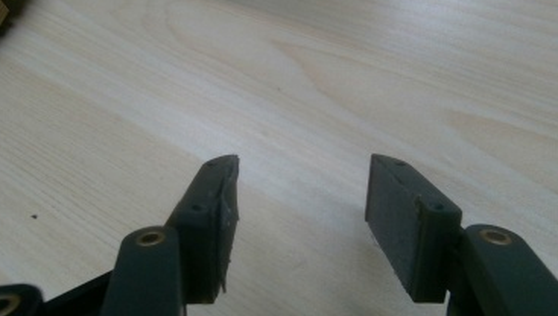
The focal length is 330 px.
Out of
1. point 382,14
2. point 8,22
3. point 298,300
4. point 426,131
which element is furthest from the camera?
point 8,22

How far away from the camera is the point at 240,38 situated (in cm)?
17.0

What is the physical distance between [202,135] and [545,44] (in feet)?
0.52

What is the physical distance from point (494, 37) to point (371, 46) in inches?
2.19

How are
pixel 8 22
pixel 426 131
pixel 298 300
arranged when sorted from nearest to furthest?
pixel 298 300, pixel 426 131, pixel 8 22

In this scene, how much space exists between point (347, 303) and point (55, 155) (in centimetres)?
14.5

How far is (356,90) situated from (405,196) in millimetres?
82

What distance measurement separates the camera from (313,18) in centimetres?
16.9

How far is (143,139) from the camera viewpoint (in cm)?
15.2

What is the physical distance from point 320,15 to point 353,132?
0.07 m

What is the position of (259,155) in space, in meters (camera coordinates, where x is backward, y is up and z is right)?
(-0.143, 0.001, -0.009)

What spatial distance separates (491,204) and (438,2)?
4.05 inches

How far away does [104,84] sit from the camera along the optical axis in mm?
168

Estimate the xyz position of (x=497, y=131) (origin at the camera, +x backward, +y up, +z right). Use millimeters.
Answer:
(-135, 11, 89)

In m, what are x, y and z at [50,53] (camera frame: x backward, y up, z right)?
(-0.181, 0.058, -0.127)

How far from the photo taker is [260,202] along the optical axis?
13.4 centimetres

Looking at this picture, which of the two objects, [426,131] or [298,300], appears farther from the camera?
[426,131]

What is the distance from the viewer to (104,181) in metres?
0.15

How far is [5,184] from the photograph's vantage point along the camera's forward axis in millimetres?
151

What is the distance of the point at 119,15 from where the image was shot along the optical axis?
18.6 centimetres

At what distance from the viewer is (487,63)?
14.8cm

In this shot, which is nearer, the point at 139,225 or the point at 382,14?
the point at 139,225
